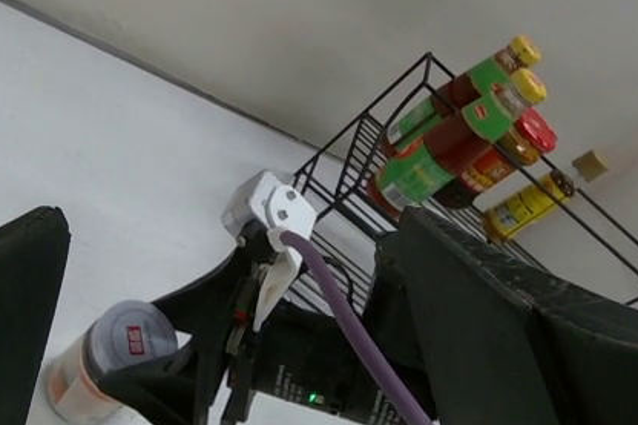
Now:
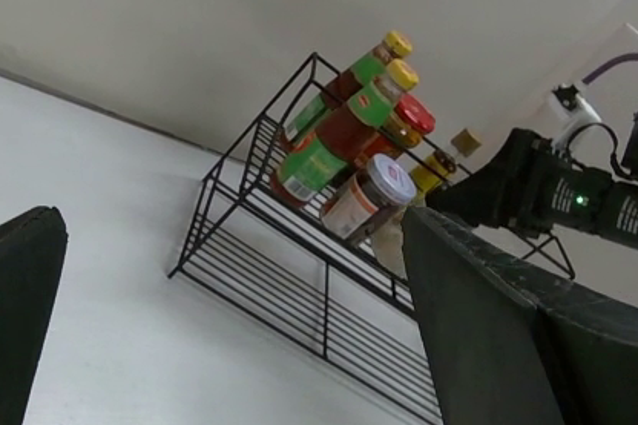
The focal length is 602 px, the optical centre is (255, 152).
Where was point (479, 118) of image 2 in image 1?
[605, 139]
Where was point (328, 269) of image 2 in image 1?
hidden
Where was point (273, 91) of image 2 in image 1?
[379, 89]
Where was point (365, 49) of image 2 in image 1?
[487, 54]
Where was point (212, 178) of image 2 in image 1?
[305, 174]
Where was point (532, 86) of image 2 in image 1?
out of view
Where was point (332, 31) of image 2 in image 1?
[449, 30]
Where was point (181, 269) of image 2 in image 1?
hidden
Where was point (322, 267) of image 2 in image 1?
hidden
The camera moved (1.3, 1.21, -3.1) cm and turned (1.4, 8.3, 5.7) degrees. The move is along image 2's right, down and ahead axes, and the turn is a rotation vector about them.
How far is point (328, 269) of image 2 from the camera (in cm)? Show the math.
In image 1: hidden, so can't triangulate
Estimated depth ≈ 87.1 cm
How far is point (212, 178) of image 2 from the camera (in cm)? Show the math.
In image 1: (305, 174)
Lens distortion: small
With the camera's turn undone = (305, 174) rotated by (-1.4, -8.3, -5.7) degrees = (220, 188)
Disparity in y = 188 − 178 = 10 px
Pixels from centre = 188 − 152 = 36 px
Depth = (focal length × move down − pixels from centre × move ahead) ÷ disparity = (602 × 1.21 − 36 × (-3.1)) ÷ 10 = (728.42 − (-111.6)) ÷ 10 = 840.02 ÷ 10 = 84.0 cm
